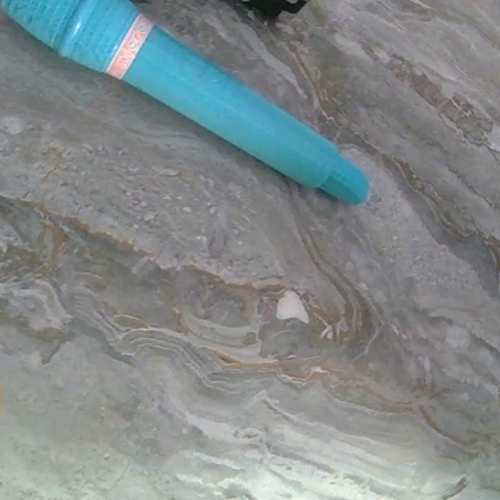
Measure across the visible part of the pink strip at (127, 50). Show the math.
Real span ≈ 3.5 cm
Opposite edges: (113, 76), (146, 18)
Span in the image = √((146 - 113)² + (76 - 18)²) = 67 px
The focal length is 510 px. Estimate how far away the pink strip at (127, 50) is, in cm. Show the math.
Distance = focal length × real span / span in the image = 510 × 3.5 / 67 = 26.6 cm
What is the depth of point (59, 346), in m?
0.23
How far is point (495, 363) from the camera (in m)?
0.35
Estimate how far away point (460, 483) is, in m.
0.30
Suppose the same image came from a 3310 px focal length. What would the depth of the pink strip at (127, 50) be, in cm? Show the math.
Distance = focal length × real span / span in the image = 3310 × 3.5 / 67 = 172.9 cm
